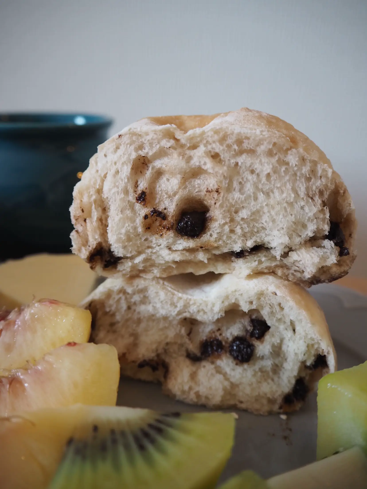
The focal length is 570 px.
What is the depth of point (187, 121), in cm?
17.3
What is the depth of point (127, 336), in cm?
18.7
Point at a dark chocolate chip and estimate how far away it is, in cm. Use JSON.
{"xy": [103, 257], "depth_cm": 17.2}
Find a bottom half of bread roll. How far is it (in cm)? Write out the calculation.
Position in the image: (217, 337)
Edge pixels: (84, 305), (335, 360)
Size in the image = √((335 - 84)² + (360 - 305)²) = 257 px
Actual size ≈ 8.0 cm
Depth = focal length · actual size / size in the image = 570 · 8.0 / 257 = 17.7 cm
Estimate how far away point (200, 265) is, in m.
0.172
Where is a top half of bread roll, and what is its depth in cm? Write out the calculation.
Position in the image: (213, 200)
Edge pixels: (74, 194), (352, 208)
Size in the image = √((352 - 74)² + (208 - 194)²) = 278 px
Actual size ≈ 7.9 cm
Depth = focal length · actual size / size in the image = 570 · 7.9 / 278 = 16.2 cm
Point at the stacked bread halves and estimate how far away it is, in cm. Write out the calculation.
Position in the image: (215, 255)
Edge pixels: (173, 118), (264, 412)
Size in the image = √((264 - 173)² + (412 - 118)²) = 308 px
Actual size ≈ 8.9 cm
Depth = focal length · actual size / size in the image = 570 · 8.9 / 308 = 16.5 cm
